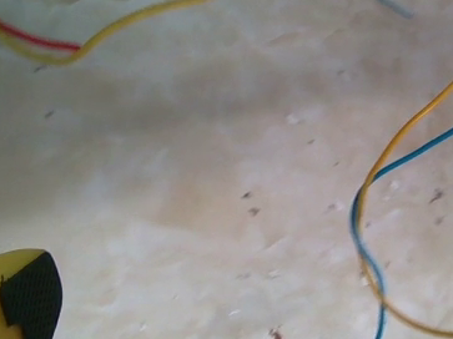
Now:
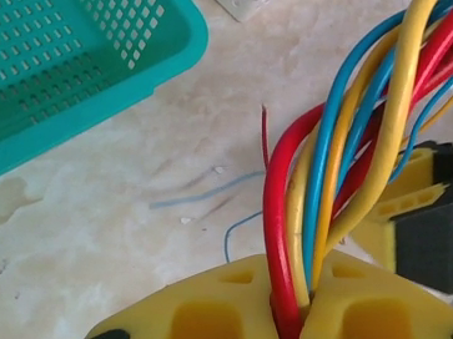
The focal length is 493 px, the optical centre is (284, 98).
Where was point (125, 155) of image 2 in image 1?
out of view
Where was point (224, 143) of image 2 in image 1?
[358, 47]
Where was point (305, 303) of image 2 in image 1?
on the gripper
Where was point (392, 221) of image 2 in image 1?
out of view
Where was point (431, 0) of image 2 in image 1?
moved
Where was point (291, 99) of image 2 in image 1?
[437, 36]
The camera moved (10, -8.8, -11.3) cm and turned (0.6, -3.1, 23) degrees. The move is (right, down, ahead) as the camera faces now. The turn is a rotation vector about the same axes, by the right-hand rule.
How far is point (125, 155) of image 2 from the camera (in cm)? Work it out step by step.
Same point in image 1: out of view, so can't triangulate
Depth by eye ≈ 38.9 cm
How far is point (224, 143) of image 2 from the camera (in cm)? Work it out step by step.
Same point in image 1: (358, 47)
Lens distortion: small
Corrected for the turn = (358, 47) rotated by (-0.6, 3.1, -23) degrees = (360, 21)
Shift in x = 360 - 224 = 136 px
Pixels from centre = 360 - 284 = 76 px
Depth = (focal length · move right - pixels from centre · move ahead) / shift = (493 · 10 - 76 · (-11.3)) / 136 = (4930 - (-858.8)) / 136 = 5788.8 / 136 = 42.6 cm
